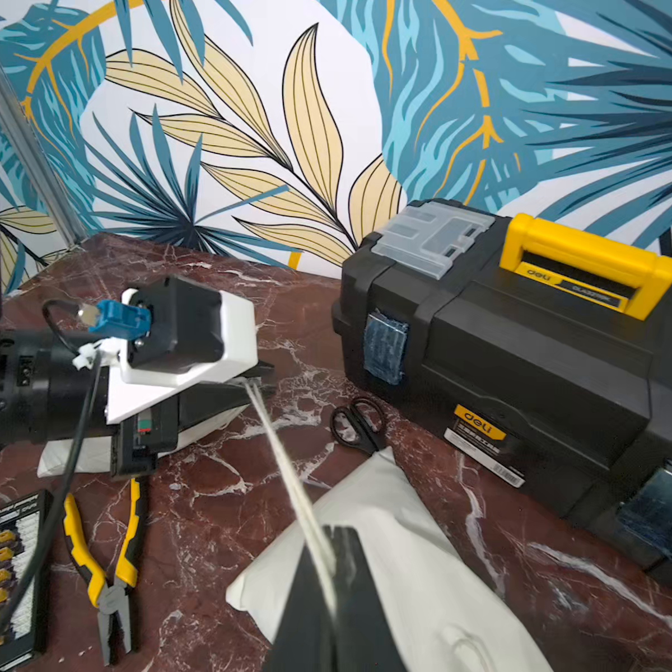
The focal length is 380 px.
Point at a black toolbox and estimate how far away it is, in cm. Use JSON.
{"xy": [670, 409], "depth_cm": 26.2}
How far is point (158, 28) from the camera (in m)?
0.524
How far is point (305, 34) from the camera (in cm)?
47.5
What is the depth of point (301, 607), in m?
0.068
